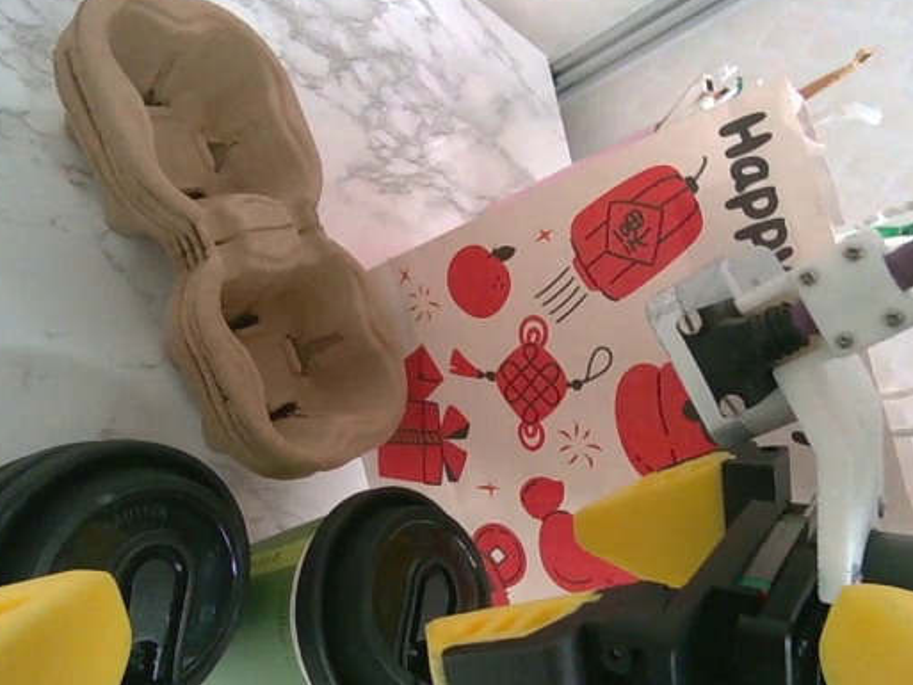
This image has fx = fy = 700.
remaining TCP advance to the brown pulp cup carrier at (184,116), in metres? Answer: about 0.285 metres
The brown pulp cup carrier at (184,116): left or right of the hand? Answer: left
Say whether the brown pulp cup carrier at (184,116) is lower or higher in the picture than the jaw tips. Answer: higher
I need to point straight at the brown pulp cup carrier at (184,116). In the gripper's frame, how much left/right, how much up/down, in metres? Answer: left by 0.143 metres and up by 0.026 metres
